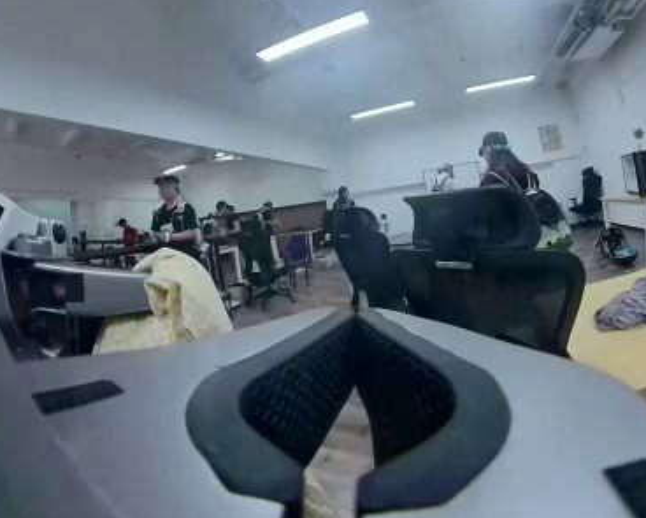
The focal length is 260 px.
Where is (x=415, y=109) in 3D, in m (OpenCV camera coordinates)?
(2.103, -3.354, 5.162)

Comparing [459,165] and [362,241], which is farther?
[459,165]

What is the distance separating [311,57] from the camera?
358.7cm

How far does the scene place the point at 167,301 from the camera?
17.3 cm

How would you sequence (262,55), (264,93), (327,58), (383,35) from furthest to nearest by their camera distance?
(264,93), (327,58), (383,35), (262,55)

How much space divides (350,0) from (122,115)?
10.887ft

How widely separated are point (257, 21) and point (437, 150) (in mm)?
4510

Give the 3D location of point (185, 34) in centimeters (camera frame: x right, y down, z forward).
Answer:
(-214.3, -303.0, 275.2)

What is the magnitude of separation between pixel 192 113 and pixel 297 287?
3.267 metres

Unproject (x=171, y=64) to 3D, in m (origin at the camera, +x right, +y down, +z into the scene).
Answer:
(-2.308, -2.596, 2.909)

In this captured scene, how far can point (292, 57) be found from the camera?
3.563m

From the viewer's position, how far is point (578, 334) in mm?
647

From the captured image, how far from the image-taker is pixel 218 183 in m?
6.340

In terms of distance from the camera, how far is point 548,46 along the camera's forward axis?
9.001 feet

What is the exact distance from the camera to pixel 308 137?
580.6 cm

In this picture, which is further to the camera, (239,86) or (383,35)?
(239,86)

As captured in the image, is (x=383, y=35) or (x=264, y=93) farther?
(x=264, y=93)

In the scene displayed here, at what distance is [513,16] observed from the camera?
87.90 inches

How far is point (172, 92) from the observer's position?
308.2cm

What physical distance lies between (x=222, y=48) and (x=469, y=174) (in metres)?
5.499

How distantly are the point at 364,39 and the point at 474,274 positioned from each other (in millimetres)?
4214

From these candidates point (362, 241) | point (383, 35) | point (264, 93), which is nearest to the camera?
point (362, 241)

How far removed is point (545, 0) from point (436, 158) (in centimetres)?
382.5
